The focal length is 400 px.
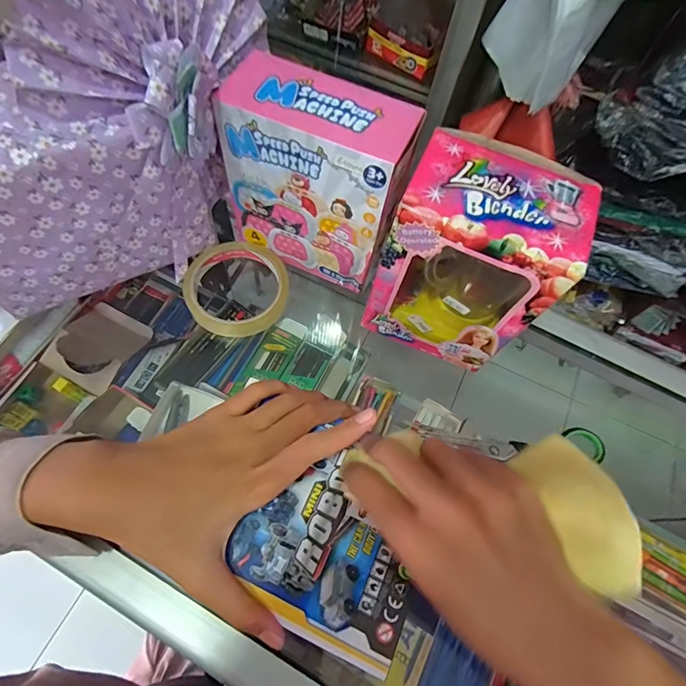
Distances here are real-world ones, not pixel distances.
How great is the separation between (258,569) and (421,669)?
320 millimetres

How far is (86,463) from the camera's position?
0.202 metres

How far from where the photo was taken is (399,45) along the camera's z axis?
862 millimetres

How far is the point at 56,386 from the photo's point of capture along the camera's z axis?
1.573 ft

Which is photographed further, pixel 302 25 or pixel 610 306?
pixel 610 306

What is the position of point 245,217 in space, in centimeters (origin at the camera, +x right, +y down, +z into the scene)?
(-8.6, -10.8, 34.5)

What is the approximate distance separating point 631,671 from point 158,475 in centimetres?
23.0

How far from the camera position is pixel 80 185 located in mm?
257

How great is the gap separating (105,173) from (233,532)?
0.244 metres

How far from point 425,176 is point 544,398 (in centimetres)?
151.7

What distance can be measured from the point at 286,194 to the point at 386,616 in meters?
0.286

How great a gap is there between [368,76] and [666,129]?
1.940 feet

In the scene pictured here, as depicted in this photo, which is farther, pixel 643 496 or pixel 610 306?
pixel 643 496

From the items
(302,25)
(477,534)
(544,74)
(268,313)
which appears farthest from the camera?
(302,25)

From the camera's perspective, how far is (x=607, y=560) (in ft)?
0.658

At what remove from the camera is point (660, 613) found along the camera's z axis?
17.35 inches

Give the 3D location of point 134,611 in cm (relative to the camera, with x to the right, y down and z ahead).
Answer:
(-14.6, 18.8, 26.0)

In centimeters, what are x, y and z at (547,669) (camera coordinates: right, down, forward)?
(8.1, 13.0, 15.5)

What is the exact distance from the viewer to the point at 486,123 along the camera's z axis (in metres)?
0.866

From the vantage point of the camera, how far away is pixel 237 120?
0.268 m

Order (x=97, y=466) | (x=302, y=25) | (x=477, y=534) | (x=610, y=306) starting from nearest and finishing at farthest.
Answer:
(x=477, y=534), (x=97, y=466), (x=302, y=25), (x=610, y=306)

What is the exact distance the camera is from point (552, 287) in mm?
236

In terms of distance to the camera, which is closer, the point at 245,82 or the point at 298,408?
the point at 298,408
